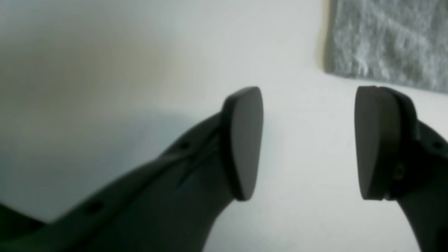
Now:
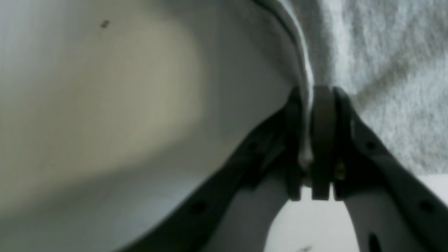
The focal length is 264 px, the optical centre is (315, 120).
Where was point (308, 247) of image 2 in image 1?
hidden
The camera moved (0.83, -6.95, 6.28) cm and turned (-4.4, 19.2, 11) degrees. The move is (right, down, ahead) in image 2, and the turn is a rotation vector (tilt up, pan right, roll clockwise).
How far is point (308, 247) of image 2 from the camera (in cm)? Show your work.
Match in image 1: hidden, so can't triangulate
Depth by eye ≈ 11.7 cm
